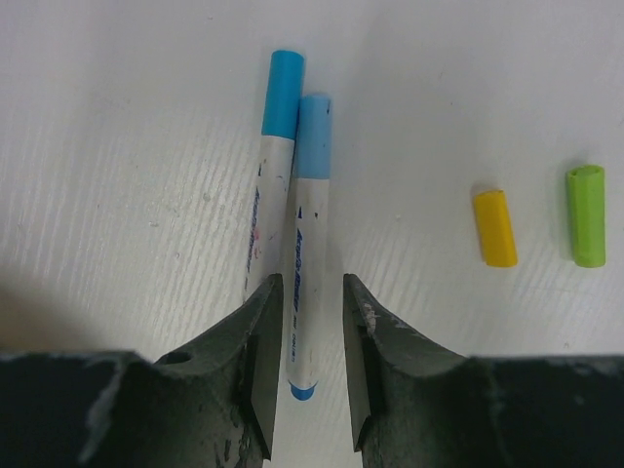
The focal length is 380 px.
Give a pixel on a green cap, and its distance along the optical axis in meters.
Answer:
(585,229), 0.155 meters

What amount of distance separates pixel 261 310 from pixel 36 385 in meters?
0.072

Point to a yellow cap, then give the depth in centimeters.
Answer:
[496,227], 15.3 centimeters

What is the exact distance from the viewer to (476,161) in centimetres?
15.5

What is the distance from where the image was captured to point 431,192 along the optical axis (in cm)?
15.6

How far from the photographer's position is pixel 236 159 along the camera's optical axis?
149 mm

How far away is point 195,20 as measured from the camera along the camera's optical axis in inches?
5.48

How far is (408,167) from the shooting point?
154 millimetres

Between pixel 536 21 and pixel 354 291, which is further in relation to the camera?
pixel 536 21

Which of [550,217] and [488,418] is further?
[550,217]

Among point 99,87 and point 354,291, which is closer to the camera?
point 354,291

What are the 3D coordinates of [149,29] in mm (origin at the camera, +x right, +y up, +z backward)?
(-62, 75, -139)

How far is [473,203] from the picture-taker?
15.8 cm

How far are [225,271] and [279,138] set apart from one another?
5.8 centimetres

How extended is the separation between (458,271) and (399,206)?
39mm

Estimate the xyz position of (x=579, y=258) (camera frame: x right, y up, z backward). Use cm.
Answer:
(11.1, -1.1, -16.0)

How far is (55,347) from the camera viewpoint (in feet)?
0.515

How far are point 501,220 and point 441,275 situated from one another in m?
0.033

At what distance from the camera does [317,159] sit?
141 millimetres
